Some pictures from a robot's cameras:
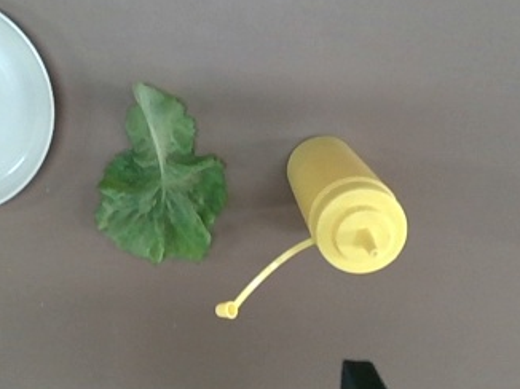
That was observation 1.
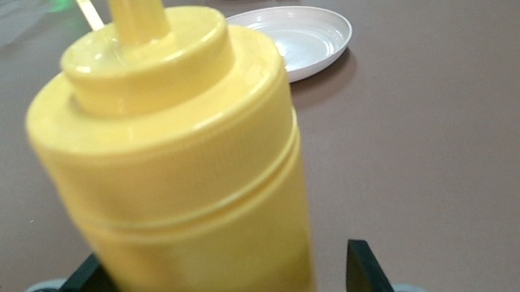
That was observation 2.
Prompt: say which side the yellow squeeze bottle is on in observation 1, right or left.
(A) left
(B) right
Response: (B) right

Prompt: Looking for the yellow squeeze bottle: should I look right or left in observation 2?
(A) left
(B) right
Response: (A) left

